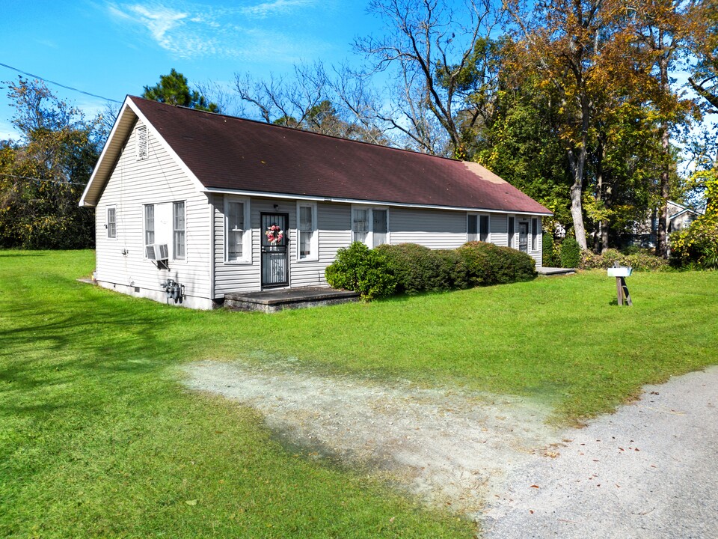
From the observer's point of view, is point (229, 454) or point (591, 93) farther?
point (591, 93)

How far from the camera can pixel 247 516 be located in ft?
12.0

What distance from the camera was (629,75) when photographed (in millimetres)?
23891

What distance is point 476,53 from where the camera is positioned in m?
35.6

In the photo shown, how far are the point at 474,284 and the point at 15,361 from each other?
45.2 ft

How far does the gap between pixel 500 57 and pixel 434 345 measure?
97.4ft

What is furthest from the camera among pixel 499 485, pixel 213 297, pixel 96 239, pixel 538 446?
pixel 96 239

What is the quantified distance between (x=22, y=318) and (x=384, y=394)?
32.6 feet

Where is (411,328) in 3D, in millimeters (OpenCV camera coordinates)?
(1071, 1193, 10852)

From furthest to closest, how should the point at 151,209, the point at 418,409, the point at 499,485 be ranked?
1. the point at 151,209
2. the point at 418,409
3. the point at 499,485

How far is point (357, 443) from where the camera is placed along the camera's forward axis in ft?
16.3

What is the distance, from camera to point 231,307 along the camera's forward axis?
1334cm

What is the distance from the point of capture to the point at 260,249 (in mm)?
14102

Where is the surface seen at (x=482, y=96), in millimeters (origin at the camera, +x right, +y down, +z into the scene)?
(7974, -11105, 34406)

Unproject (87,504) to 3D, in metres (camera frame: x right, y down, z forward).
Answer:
(-1.94, 1.67, 3.81)

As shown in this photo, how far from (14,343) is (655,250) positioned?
3086 centimetres

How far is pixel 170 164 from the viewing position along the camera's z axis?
47.4ft

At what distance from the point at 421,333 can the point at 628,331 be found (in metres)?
4.06

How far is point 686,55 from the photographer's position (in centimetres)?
2802

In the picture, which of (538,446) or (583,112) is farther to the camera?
(583,112)

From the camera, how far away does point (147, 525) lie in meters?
3.55

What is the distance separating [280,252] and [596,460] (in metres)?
11.2

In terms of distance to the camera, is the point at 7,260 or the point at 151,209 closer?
the point at 151,209
